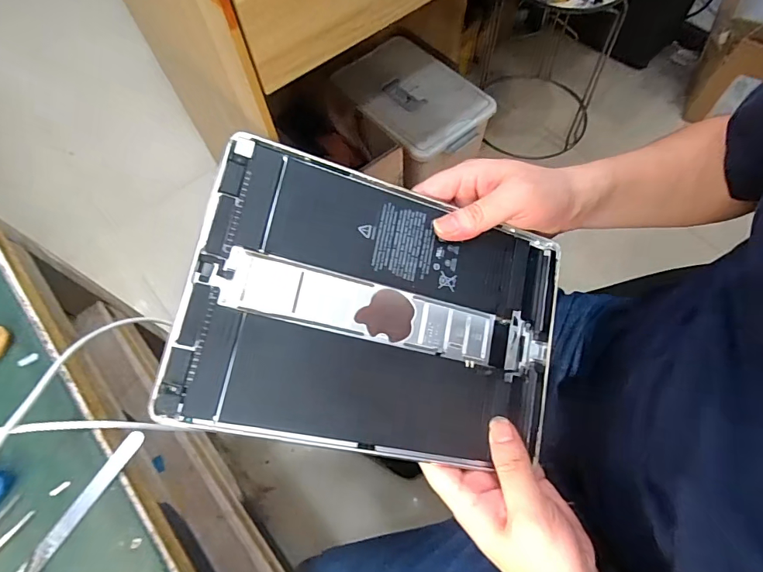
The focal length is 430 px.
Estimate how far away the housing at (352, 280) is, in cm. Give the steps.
Opposite edges: (187, 274), (546, 381)
Actual span ≈ 24.7 cm
Apparent span = √((546 - 187)² + (381 - 274)²) = 375 px
Depth = focal length · actual span / apparent span = 430 · 24.7 / 375 = 28.3 cm
